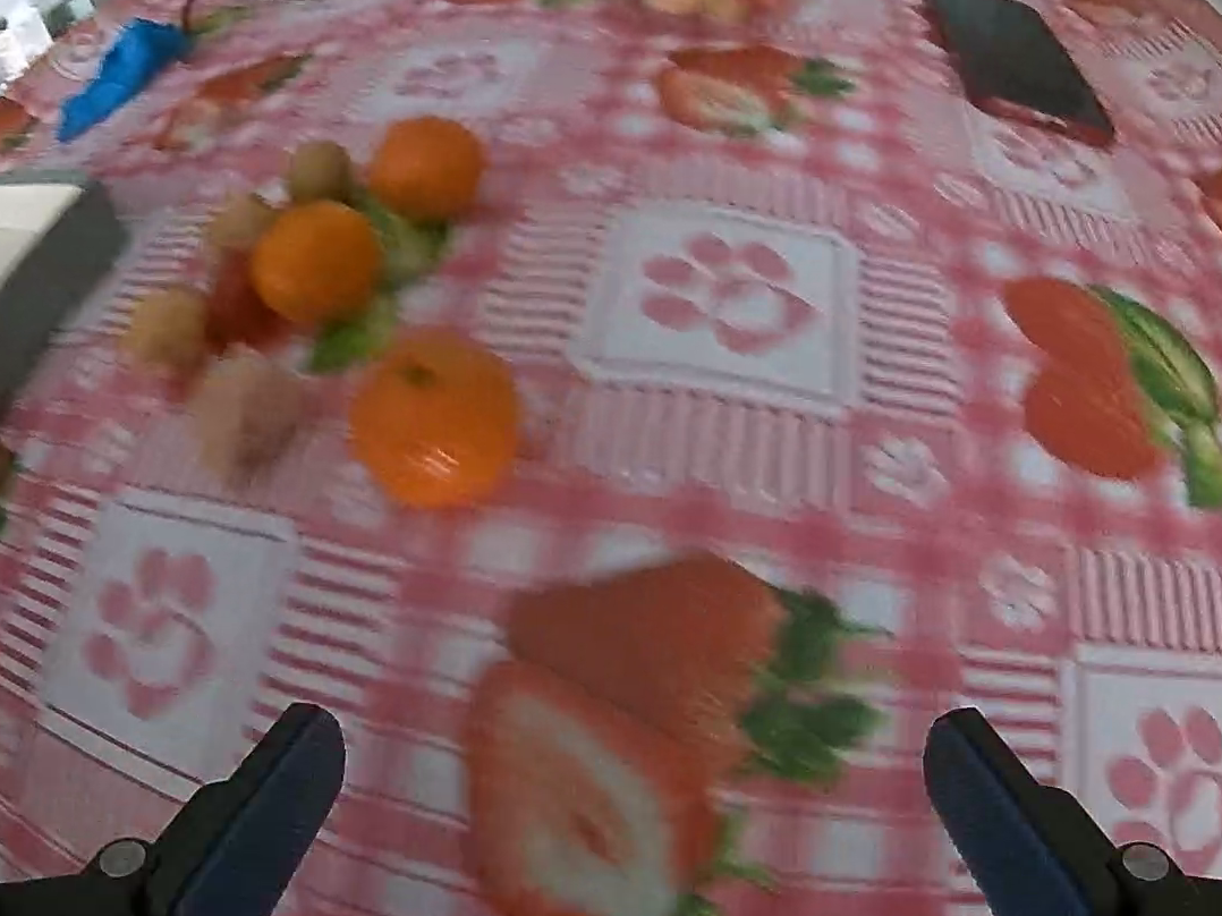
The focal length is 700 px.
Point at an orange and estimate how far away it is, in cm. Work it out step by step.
Position in the image: (436, 416)
Endpoints: (391, 497), (485, 349)
Size in the image = √((485 − 391)² + (497 − 349)²) = 175 px
True size ≈ 3.7 cm
Distance = focal length × true size ÷ size in the image = 700 × 3.7 ÷ 175 = 14.8 cm
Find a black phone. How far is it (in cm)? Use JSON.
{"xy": [1016, 68], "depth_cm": 24.6}
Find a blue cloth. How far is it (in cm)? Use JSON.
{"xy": [146, 48], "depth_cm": 28.3}
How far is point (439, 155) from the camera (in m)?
0.181
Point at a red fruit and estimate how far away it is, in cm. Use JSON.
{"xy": [594, 821], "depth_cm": 12.5}
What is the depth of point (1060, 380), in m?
0.171
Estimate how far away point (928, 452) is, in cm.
16.1
